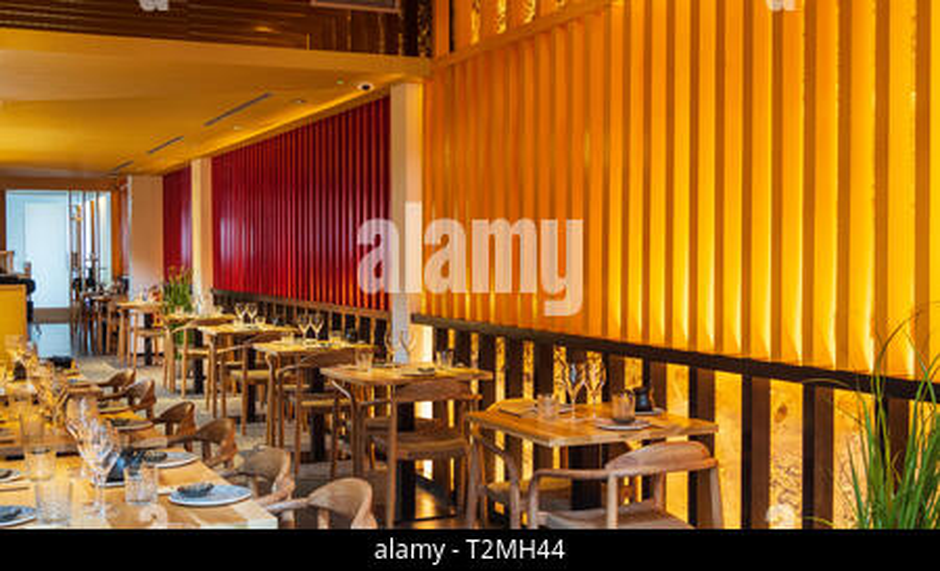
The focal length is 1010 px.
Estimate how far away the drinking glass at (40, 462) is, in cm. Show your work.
Edge pixels: (40, 446), (40, 481)
Physical size: about 11.1 cm
Apparent size = 481 - 446 = 35 px
Distance from the camera = focal length * physical size / apparent size = 1010 * 11.1 / 35 = 320.3 cm
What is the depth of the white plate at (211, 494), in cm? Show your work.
Edge pixels: (170, 495), (252, 495)
Physical size: about 25.8 cm
Apparent size = 252 - 170 = 82 px
Distance from the camera = focal length * physical size / apparent size = 1010 * 25.8 / 82 = 317.8 cm
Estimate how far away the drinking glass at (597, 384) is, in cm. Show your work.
Edge pixels: (598, 358), (597, 405)
Physical size: about 22.0 cm
Apparent size = sqrt((598 - 597)^2 + (405 - 358)^2) = 47 px
Distance from the camera = focal length * physical size / apparent size = 1010 * 22.0 / 47 = 472.8 cm
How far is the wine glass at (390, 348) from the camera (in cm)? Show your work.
Edge pixels: (387, 330), (391, 363)
Physical size: about 23.5 cm
Apparent size = sqrt((391 - 387)^2 + (363 - 330)^2) = 33 px
Distance from the camera = focal length * physical size / apparent size = 1010 * 23.5 / 33 = 719.2 cm
